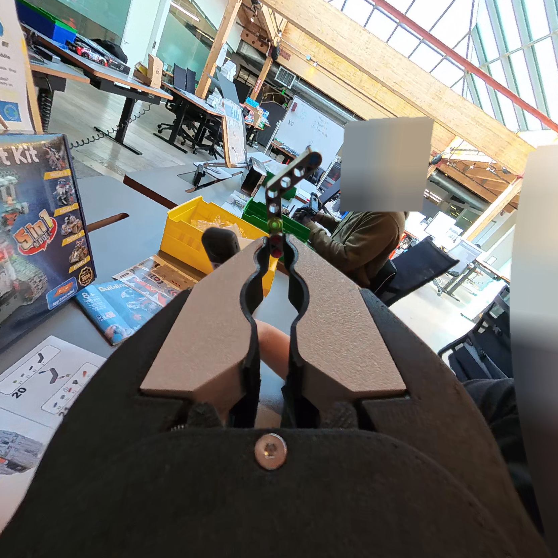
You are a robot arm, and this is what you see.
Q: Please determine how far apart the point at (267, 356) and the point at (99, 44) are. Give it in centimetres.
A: 342.7 centimetres.
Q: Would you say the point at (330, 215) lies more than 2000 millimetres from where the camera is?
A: No.
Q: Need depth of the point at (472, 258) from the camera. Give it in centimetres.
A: 472.3 centimetres.
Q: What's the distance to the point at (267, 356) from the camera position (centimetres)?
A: 45.0 centimetres.
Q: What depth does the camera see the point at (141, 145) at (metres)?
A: 3.425 metres.
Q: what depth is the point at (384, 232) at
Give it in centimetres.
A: 110.7 centimetres.
